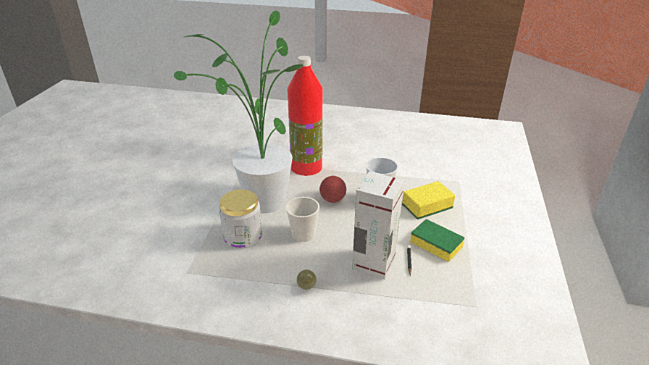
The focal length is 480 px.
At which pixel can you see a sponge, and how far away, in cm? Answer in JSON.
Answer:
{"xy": [428, 200], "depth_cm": 113.7}

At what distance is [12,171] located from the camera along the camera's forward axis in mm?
1306

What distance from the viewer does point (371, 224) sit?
0.918m

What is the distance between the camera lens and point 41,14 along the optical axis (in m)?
2.145

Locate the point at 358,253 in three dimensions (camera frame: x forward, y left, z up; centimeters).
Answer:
(97.2, -6.8, -14.3)

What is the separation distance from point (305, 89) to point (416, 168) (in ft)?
1.278

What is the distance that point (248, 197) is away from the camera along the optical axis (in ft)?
3.404

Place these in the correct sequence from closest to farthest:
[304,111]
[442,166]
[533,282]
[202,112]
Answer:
[533,282] → [304,111] → [442,166] → [202,112]

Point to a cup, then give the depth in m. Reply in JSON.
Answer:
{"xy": [305, 224], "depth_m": 1.036}

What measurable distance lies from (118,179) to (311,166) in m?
0.514

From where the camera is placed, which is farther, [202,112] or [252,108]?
[202,112]

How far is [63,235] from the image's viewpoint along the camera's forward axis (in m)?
1.091

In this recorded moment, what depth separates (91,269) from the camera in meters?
1.002

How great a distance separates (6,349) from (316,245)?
133.8 cm

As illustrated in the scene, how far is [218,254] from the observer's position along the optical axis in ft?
3.413

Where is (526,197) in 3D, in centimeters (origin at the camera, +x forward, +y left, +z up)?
(121.8, -51.0, -3.8)

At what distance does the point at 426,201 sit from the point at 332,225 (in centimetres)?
22.7

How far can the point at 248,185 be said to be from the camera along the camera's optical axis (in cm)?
110.3

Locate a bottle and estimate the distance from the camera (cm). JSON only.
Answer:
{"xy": [305, 120], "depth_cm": 120.0}

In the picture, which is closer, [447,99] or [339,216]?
[339,216]

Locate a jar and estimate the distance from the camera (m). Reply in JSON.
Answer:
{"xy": [240, 218], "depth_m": 1.007}
